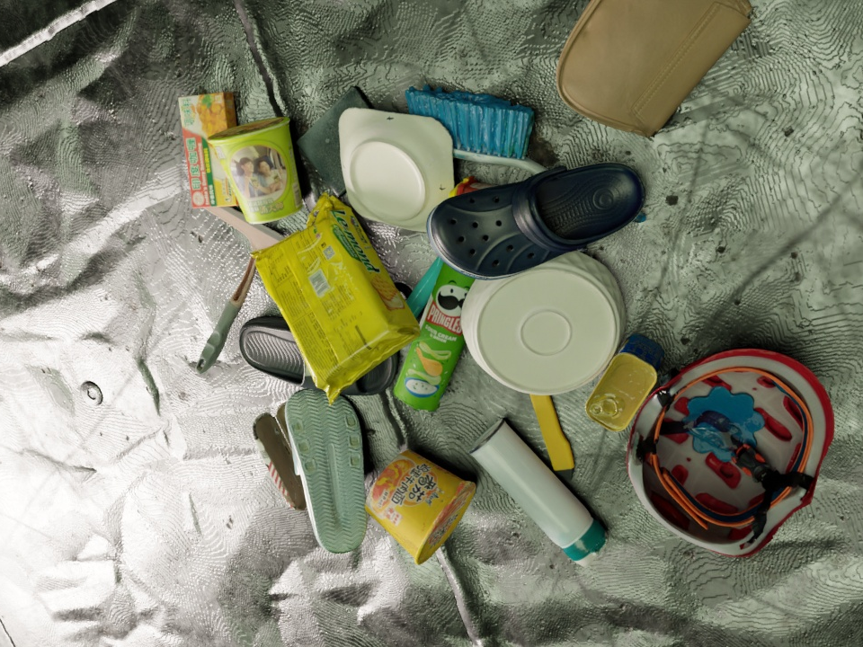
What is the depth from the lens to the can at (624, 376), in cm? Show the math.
Opposite edges: (654, 341), (599, 424)
Actual span across the view ≈ 12.3 cm
Span in the image = √((654 - 599)² + (424 - 341)²) = 100 px
Focal length ≈ 820 px
Distance from the camera = focal length × actual span / span in the image = 820 × 12.3 / 100 = 100.9 cm
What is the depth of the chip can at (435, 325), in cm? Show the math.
Opposite edges: (445, 263), (420, 410)
Actual span across the view ≈ 19.9 cm
Span in the image = √((445 - 420)² + (410 - 263)²) = 149 px
Distance from the camera = focal length × actual span / span in the image = 820 × 19.9 / 149 = 109.5 cm
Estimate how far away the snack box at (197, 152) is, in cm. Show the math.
Opposite edges: (205, 93), (218, 206)
Actual span across the view ≈ 16.0 cm
Span in the image = √((218 - 205)² + (206 - 93)²) = 114 px
Distance from the camera = focal length × actual span / span in the image = 820 × 16.0 / 114 = 115.1 cm
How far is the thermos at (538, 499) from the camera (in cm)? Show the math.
Opposite edges: (485, 433), (595, 553)
Actual span across the view ≈ 22.3 cm
Span in the image = √((595 - 485)² + (553 - 433)²) = 163 px
Distance from the camera = focal length × actual span / span in the image = 820 × 22.3 / 163 = 112.2 cm
